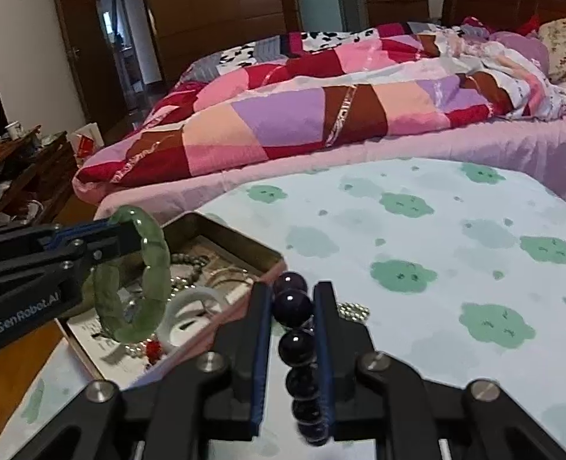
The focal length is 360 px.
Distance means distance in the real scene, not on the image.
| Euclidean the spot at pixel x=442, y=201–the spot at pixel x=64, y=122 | 3.18 metres |
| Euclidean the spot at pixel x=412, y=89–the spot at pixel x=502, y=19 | 1.34 metres |
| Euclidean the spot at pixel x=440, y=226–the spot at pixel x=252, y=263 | 0.21 metres |
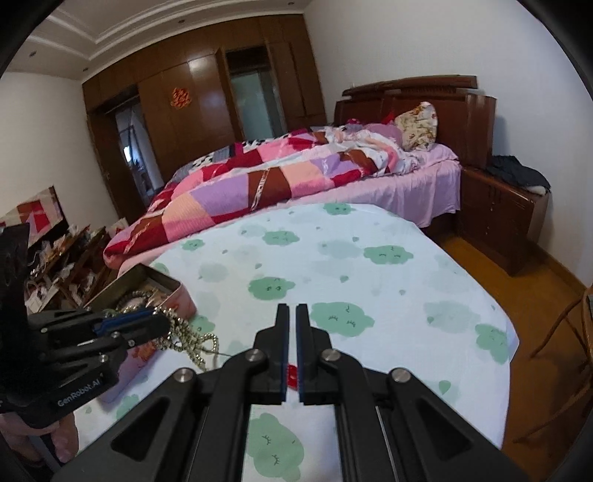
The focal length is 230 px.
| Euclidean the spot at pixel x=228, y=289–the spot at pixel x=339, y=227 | 0.20 metres |
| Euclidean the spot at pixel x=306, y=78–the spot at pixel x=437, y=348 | 3.65 metres |
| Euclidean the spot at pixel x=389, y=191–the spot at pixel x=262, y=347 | 1.02 metres |
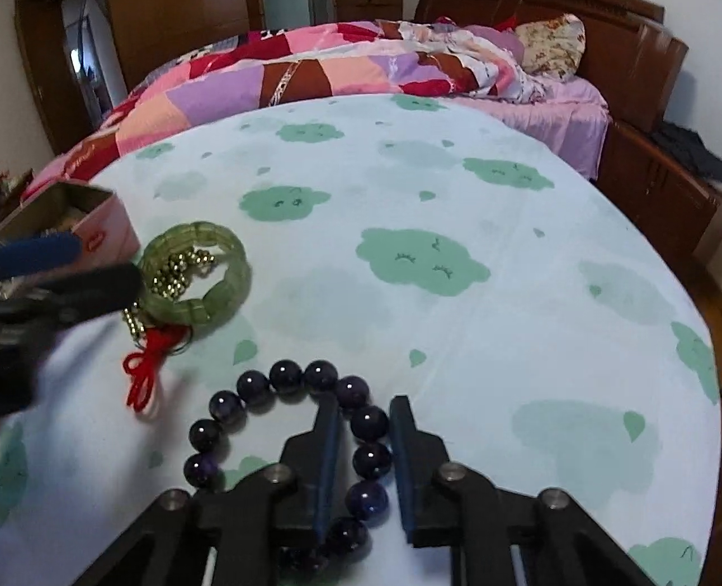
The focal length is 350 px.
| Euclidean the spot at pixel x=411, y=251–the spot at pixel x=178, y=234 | 0.13 metres |
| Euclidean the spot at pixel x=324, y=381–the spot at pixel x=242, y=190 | 0.17 metres |
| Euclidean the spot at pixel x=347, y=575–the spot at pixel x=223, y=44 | 2.18 metres |
